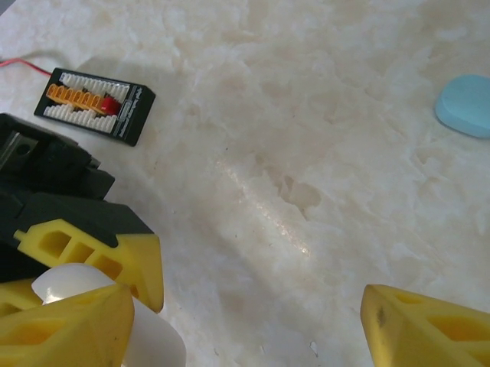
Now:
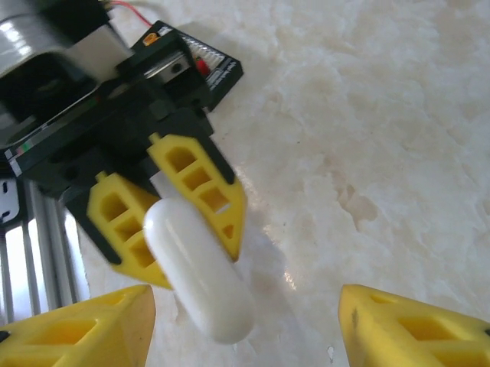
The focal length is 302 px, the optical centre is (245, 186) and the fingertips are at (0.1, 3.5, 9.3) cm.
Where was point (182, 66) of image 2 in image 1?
[29, 145]
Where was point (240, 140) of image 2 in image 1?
[171, 164]
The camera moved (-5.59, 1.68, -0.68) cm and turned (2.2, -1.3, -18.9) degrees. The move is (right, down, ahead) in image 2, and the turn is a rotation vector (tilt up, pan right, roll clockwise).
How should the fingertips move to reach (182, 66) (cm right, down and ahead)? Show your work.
Same point in image 1: (29, 145)
Lens distortion: small
Without the rotation = (29, 145) rotated by (-2.2, 1.3, 18.9) degrees = (63, 92)
Shift in x = 63 - 182 = -119 px
Pixels from centre = 63 - 245 = -182 px
Depth = (focal length * move right - pixels from centre * move ahead) / shift = (302 * (-5.59) - (-182) * (-0.68)) / (-119) = (-1688.18 - 123.76) / (-119) = -1811.94 / (-119) = 15.2 cm
Right of the camera = (x - centre x) * depth / focal length = (182 - 245) * 15.2 / 302 = -3.2 cm
Down from the camera = (y - centre y) * depth / focal length = (66 - 186) * 15.2 / 302 = -6.0 cm
Offset = (right, down, depth) - fingertips = (-3.2, -6.0, 15.2) - (0.1, 3.5, 9.3) = (-3.3, -9.5, 5.9) cm
Between the fingers? no
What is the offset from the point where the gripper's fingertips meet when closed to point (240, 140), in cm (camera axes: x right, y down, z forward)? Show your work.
Same point in image 1: (171, 164)
Lens distortion: small
Without the rotation = (171, 164) rotated by (-2.2, 1.3, 18.9) degrees = (187, 154)
Shift in x = 187 - 240 = -53 px
Pixels from centre = 187 - 245 = -58 px
Depth = (focal length * move right - pixels from centre * move ahead) / shift = (302 * (-5.59) - (-58) * (-0.68)) / (-53) = (-1688.18 - 39.44) / (-53) = -1727.62 / (-53) = 32.6 cm
Right of the camera = (x - centre x) * depth / focal length = (240 - 245) * 32.6 / 302 = -0.5 cm
Down from the camera = (y - centre y) * depth / focal length = (140 - 186) * 32.6 / 302 = -5.0 cm
Offset = (right, down, depth) - fingertips = (-0.5, -5.0, 32.6) - (0.1, 3.5, 9.3) = (-0.6, -8.5, 23.3) cm
Between the fingers? no
